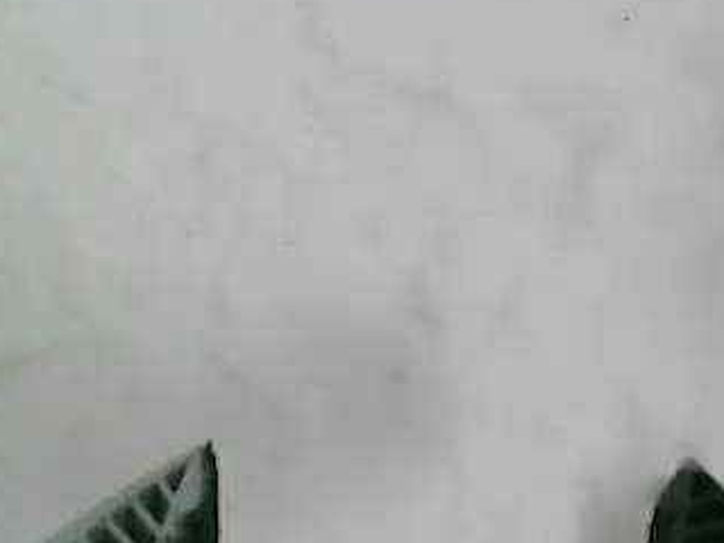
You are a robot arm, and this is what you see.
[request] Distance, the point at (371, 141) to the point at (85, 341)?
1) 2.5 inches
2) 4.3 inches
3) 1.5 inches
[reply] 1) 2.5 inches
[request] depth of the point at (298, 332)
1) 7.2 inches
2) 11.9 inches
[reply] 1) 7.2 inches
[request] Does the point at (518, 235) fall at a range of less than 16 inches from the camera?
1) No
2) Yes
[reply] 2) Yes
[request] What is the distance between the point at (666, 332) and the point at (298, 332), measured point to point?
1) 0.6 inches
2) 1.2 inches
3) 2.5 inches
[reply] 3) 2.5 inches
